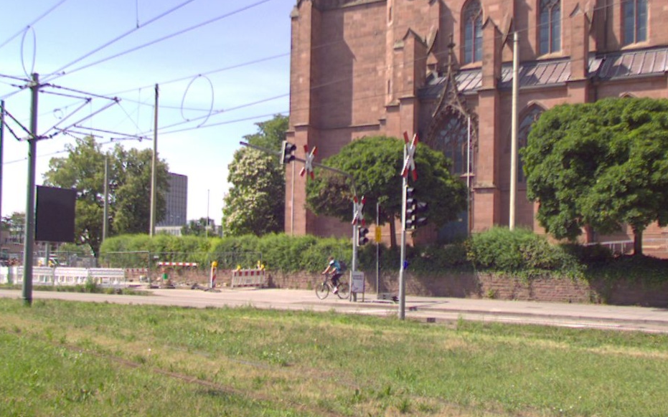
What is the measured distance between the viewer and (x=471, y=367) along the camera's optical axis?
432 inches

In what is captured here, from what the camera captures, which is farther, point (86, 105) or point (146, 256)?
point (146, 256)

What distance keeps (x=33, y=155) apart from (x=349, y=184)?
1257cm

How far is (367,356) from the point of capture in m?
12.6

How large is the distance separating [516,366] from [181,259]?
35826 millimetres

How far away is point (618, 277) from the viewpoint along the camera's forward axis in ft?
92.4

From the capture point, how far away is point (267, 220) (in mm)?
73126

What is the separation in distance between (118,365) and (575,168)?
21.0 m

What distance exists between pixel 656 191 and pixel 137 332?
18770 mm

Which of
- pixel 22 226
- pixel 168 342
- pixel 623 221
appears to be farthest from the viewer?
pixel 623 221

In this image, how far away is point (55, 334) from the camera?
15571 mm

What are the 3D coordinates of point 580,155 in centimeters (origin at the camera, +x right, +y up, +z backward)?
(918, 189, -2715)

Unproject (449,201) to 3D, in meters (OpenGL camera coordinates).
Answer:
(5.33, 0.28, -33.31)

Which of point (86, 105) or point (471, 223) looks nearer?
point (86, 105)

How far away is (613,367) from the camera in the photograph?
37.4 ft

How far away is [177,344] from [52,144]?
468 inches

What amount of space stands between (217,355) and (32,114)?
47.7 feet

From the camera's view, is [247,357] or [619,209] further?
[619,209]

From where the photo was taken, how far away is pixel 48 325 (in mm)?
17846

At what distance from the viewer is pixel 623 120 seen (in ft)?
91.9

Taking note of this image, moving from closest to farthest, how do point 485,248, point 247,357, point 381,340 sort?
point 247,357 → point 381,340 → point 485,248

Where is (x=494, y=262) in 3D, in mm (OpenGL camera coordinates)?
(7002, -2318, -31534)

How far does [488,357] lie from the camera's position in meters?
12.7
